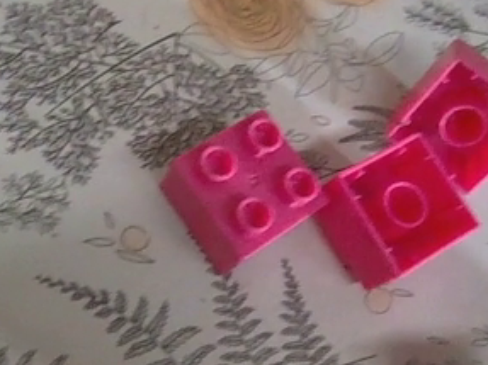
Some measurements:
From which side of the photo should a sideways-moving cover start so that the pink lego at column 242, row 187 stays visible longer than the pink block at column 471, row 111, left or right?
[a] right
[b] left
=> a
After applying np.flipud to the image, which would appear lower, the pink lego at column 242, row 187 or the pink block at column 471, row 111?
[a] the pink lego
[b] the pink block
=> b
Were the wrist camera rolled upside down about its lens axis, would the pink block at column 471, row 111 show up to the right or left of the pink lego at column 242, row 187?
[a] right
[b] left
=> b
